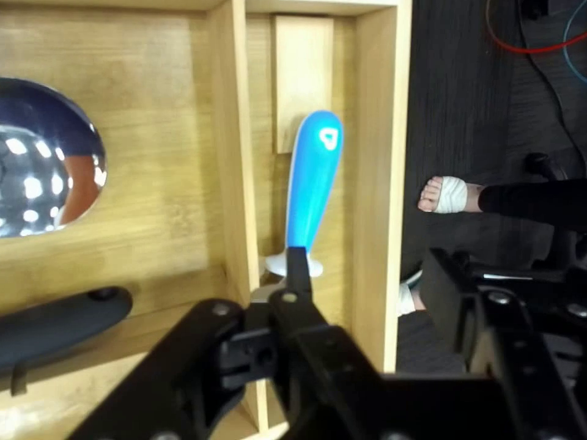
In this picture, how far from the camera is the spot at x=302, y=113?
Maybe 9.2 in.
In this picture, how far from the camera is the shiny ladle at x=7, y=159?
Maybe 6.5 in.
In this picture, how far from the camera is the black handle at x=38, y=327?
Maybe 7.1 in.
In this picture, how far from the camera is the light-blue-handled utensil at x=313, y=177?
Maybe 8.9 in.
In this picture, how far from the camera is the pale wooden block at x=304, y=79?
Maybe 9.0 in.
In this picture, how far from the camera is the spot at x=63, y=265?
Maybe 8.1 in.
